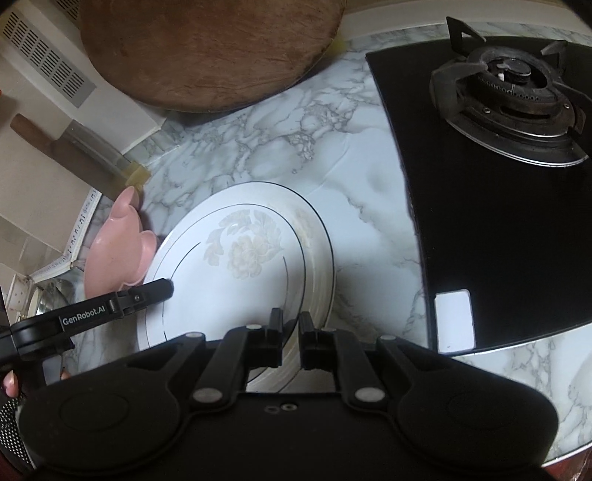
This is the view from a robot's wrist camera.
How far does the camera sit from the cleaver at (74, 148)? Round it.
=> approx. 36cm
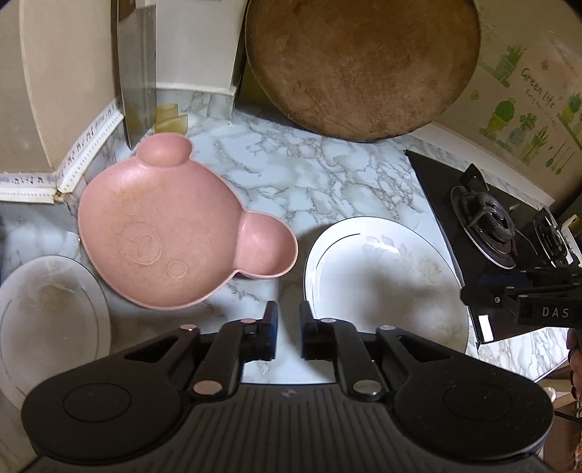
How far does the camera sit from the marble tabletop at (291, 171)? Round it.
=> approx. 37cm
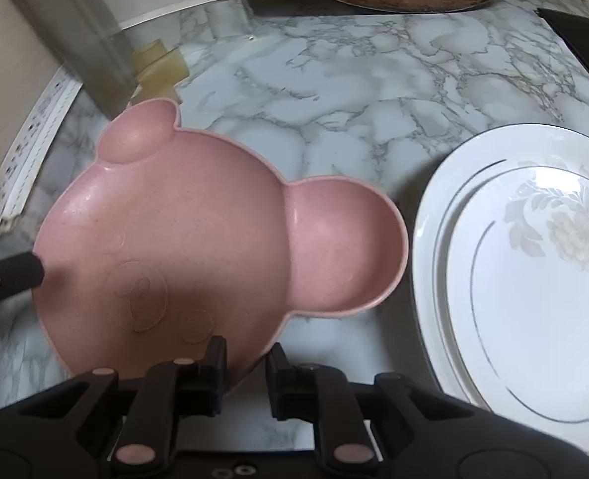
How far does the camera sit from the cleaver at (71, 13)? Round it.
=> approx. 23cm
